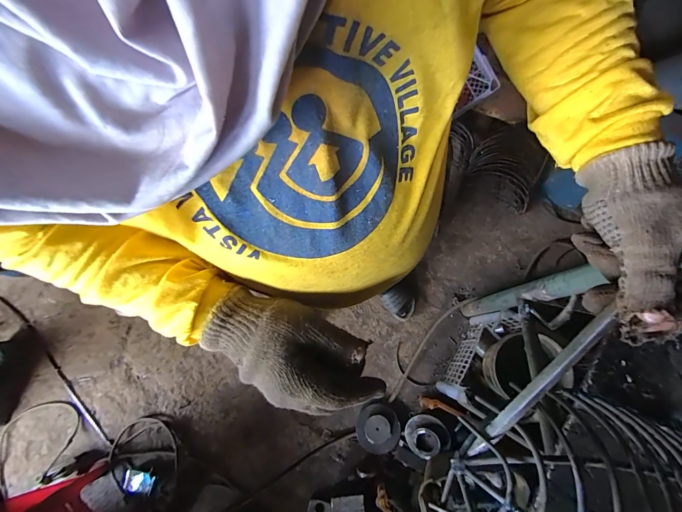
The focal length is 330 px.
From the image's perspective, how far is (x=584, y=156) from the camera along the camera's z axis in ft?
0.868

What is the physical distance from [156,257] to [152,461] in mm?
1144

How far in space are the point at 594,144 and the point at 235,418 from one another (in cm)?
123.0

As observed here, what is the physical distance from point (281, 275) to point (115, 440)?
1.270 metres

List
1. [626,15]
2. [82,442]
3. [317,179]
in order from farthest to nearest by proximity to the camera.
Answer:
[82,442] > [626,15] > [317,179]

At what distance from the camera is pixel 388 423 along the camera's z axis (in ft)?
3.516

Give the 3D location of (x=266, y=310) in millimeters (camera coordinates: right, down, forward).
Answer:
(-63, 47, 286)

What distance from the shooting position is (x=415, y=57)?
183 millimetres

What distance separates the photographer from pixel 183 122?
0.511 ft

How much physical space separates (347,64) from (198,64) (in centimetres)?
7.8

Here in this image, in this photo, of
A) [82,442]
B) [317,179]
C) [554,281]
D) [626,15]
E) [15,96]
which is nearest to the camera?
[15,96]

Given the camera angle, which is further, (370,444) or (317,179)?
(370,444)

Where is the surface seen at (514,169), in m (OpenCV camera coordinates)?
(0.648, -0.321, 1.198)

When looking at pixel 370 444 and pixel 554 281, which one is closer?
pixel 554 281

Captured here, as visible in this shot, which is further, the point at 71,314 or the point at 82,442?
the point at 71,314

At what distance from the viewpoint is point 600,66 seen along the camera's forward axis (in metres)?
0.243

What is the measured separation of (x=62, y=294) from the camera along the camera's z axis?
53.32 inches

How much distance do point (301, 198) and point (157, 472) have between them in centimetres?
125.7

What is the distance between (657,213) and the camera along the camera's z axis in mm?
212

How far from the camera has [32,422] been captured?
3.872 ft

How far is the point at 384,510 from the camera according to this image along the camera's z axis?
0.924 meters

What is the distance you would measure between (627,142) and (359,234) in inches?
8.28

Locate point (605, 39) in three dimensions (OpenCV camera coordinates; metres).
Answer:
(0.202, -0.165, 0.241)
